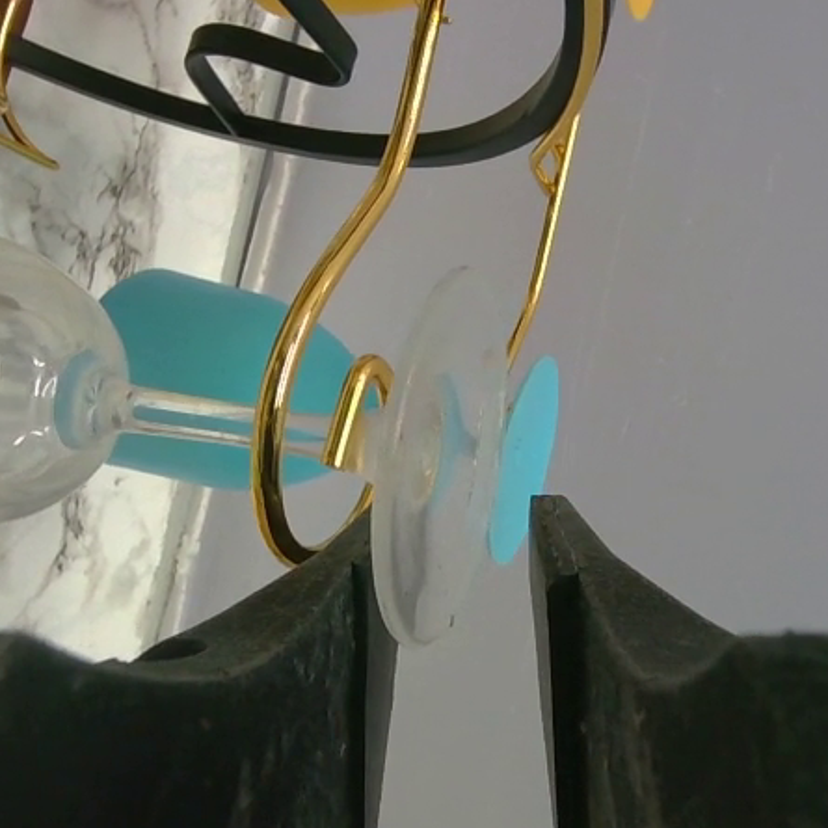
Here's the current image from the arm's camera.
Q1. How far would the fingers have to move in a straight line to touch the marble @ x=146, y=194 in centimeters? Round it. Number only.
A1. 34

